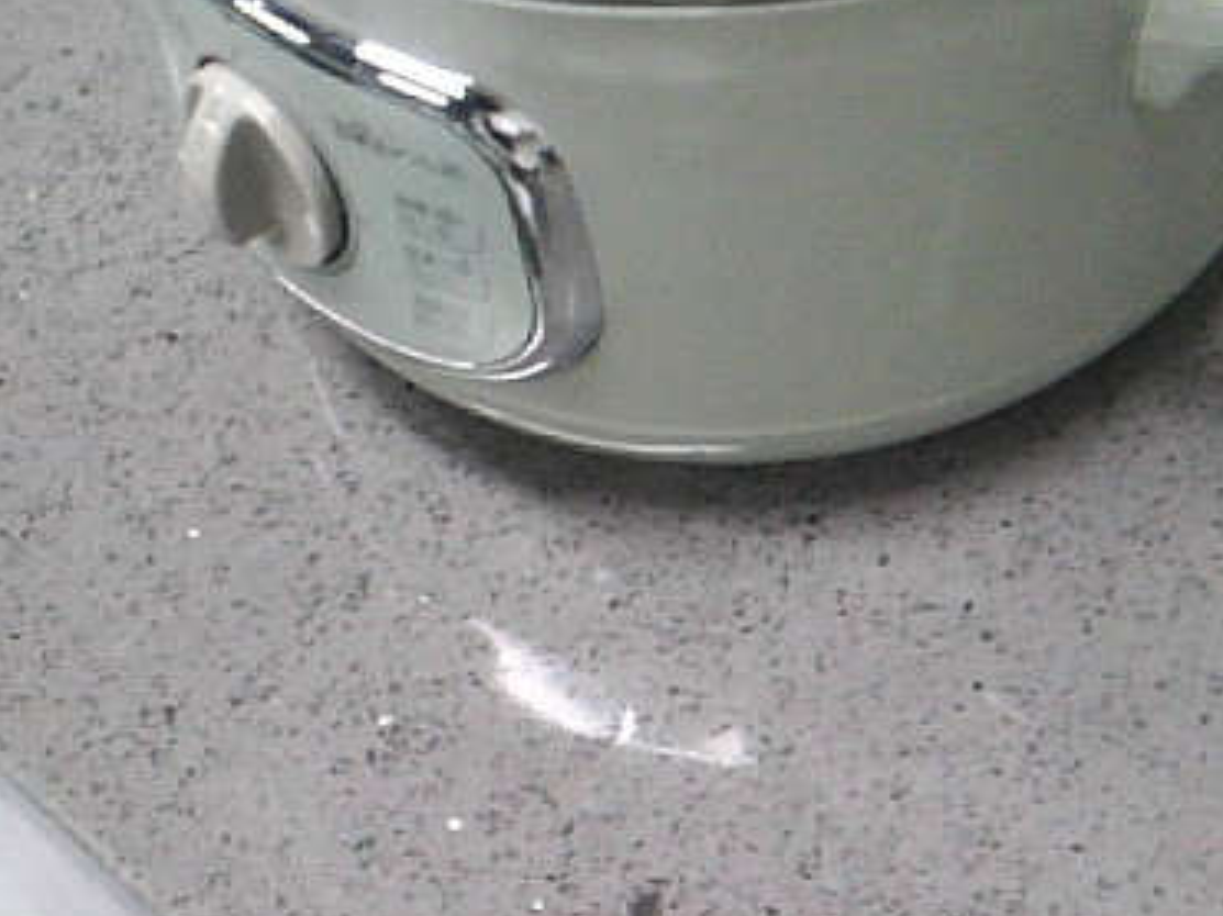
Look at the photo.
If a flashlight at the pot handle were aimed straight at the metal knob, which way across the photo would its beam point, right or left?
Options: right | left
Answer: left
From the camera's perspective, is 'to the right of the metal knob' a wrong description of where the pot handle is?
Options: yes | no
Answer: no
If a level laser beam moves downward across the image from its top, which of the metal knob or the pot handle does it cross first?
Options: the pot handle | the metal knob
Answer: the pot handle
